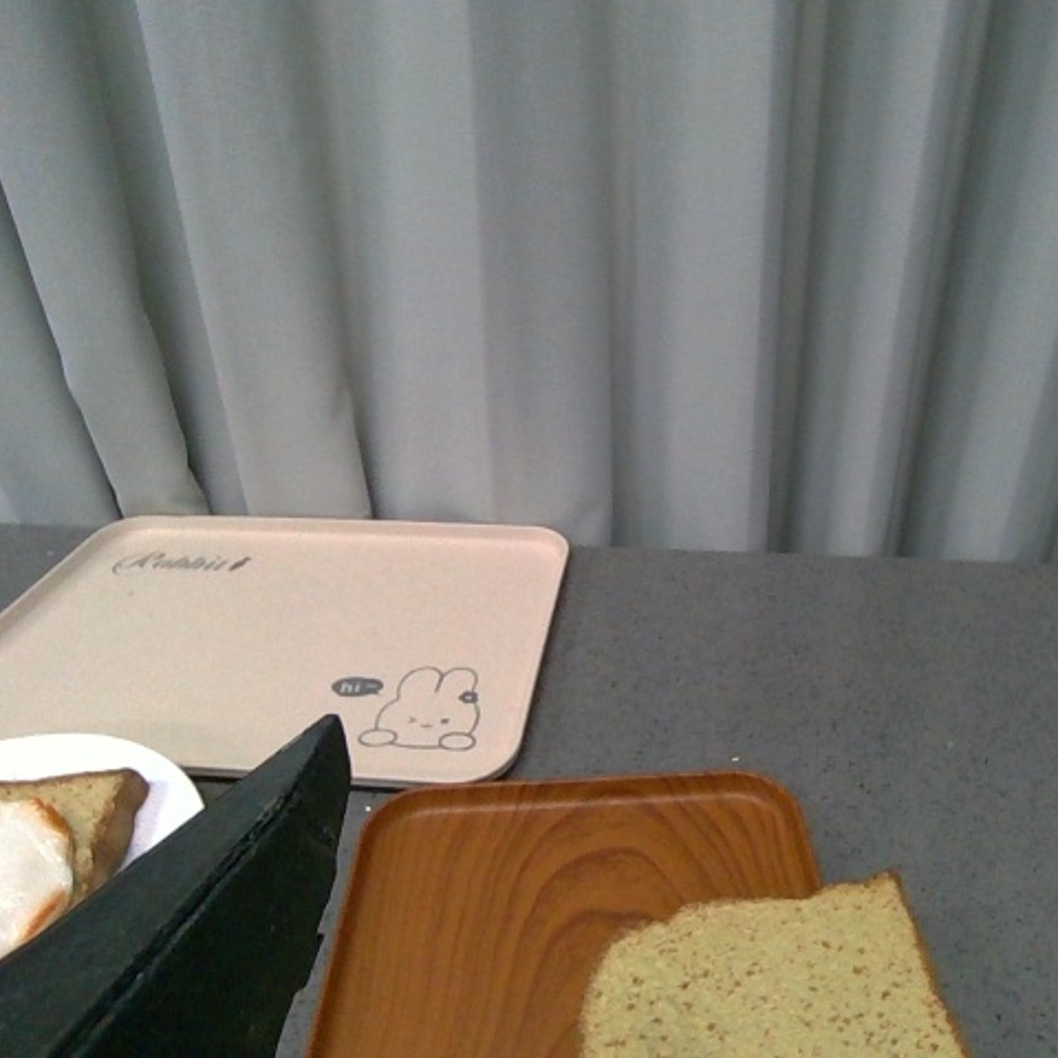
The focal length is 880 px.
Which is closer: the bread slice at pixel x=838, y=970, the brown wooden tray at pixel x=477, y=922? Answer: the bread slice
